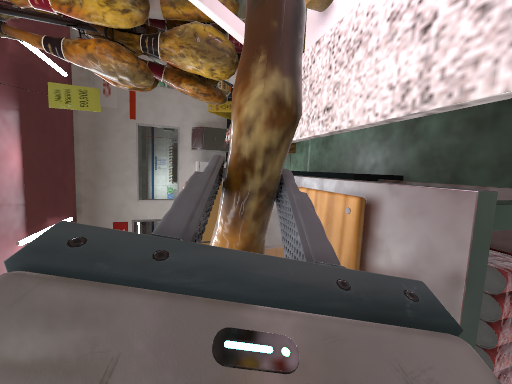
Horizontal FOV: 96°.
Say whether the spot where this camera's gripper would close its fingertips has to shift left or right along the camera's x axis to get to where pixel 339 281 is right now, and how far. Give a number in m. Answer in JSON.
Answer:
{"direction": "right", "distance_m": 0.032}

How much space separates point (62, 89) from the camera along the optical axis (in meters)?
1.607

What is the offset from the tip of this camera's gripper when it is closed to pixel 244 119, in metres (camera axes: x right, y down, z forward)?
(-0.002, -0.030, -0.061)

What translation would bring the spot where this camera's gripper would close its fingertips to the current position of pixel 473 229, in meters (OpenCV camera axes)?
(0.272, 0.062, 0.075)

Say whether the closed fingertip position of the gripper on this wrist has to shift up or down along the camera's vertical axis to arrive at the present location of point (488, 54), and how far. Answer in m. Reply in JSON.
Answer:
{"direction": "up", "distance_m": 0.145}

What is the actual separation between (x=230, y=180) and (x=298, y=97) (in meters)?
0.073

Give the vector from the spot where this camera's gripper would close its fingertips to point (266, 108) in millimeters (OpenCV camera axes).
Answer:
(11, -34, -70)

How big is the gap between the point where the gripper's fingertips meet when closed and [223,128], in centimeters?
579.7

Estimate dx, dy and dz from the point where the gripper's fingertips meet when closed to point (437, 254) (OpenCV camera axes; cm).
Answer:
(25.8, 10.3, 11.3)

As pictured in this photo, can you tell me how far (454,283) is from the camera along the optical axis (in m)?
0.301

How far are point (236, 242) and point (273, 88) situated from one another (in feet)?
0.379

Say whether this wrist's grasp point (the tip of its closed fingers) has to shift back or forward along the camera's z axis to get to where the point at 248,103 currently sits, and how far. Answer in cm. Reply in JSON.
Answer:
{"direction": "back", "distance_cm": 6.6}

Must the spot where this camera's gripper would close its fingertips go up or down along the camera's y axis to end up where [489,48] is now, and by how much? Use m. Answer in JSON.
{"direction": "up", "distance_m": 0.152}

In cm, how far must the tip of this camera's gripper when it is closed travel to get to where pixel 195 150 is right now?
553.3

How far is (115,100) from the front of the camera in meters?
4.949

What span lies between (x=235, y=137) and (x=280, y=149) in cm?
3.2

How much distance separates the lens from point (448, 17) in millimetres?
310

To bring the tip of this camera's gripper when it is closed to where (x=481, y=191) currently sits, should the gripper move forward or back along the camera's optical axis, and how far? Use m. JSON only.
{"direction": "forward", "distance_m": 0.072}

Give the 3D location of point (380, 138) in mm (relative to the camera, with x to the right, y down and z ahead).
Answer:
(798, -343, 1476)

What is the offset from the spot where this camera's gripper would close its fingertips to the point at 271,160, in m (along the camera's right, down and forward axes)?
(0.015, -0.005, -0.055)
